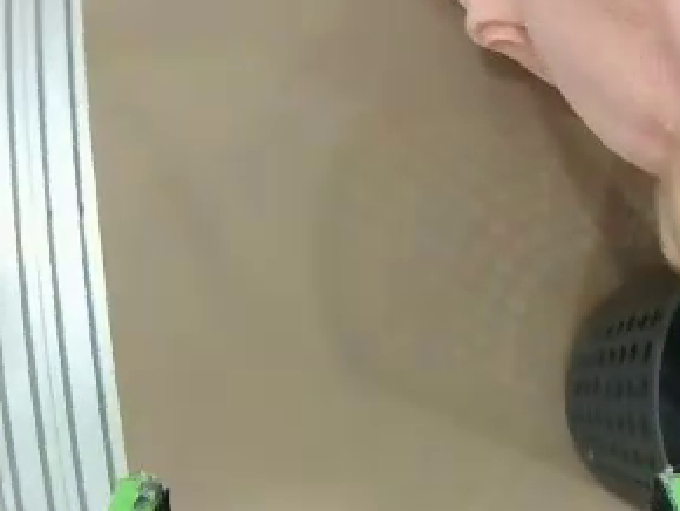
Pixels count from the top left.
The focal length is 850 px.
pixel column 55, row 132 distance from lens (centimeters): 76.2
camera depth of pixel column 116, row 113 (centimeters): 63.4
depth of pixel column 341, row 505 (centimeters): 62.4
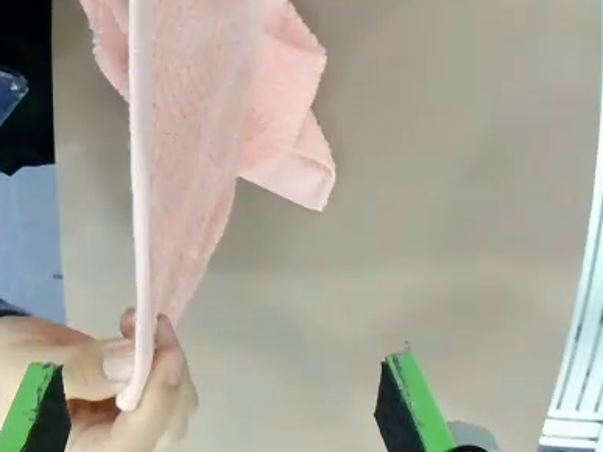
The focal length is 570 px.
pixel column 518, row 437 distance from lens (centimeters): 58.2
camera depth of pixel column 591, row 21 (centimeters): 46.8
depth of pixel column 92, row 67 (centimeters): 58.9
